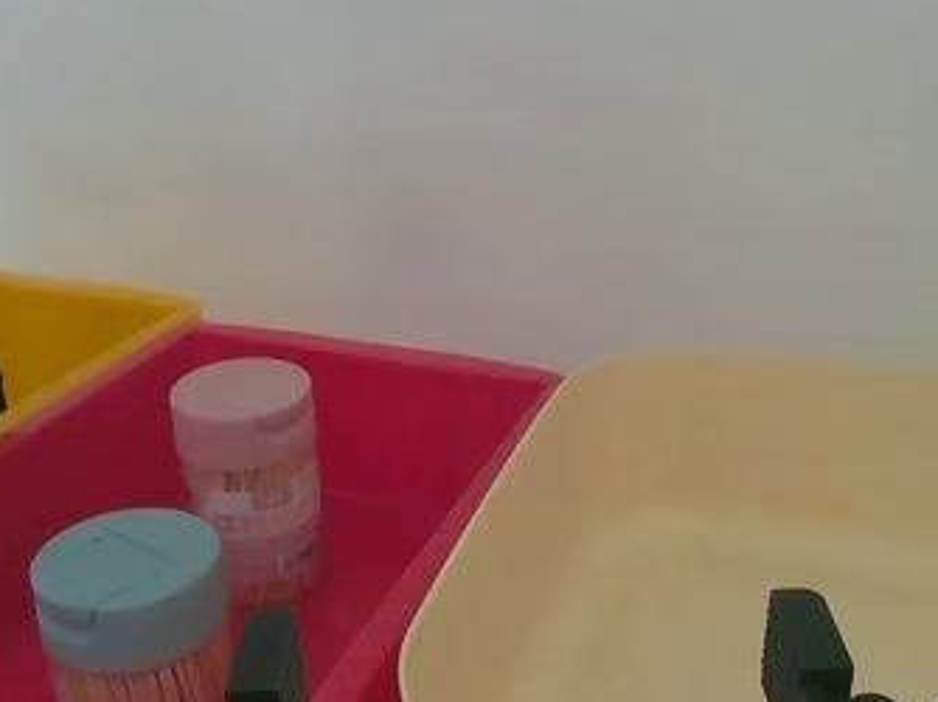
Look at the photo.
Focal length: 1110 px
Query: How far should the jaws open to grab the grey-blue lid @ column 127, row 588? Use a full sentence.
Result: For the grey-blue lid @ column 127, row 588, the width is 4.9 centimetres.
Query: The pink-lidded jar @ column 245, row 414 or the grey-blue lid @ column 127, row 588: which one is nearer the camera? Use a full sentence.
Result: Between the pink-lidded jar @ column 245, row 414 and the grey-blue lid @ column 127, row 588, the one closer to the camera is the grey-blue lid.
